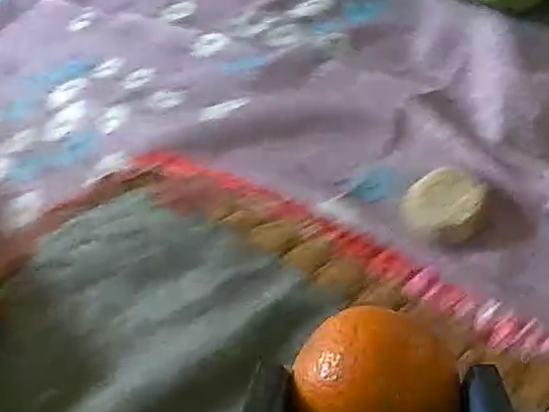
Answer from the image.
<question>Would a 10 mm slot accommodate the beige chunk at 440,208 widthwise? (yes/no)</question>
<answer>No.</answer>
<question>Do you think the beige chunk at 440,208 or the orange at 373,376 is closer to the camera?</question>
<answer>The orange.</answer>
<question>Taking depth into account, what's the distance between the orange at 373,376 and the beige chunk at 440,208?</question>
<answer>4.6 in.</answer>
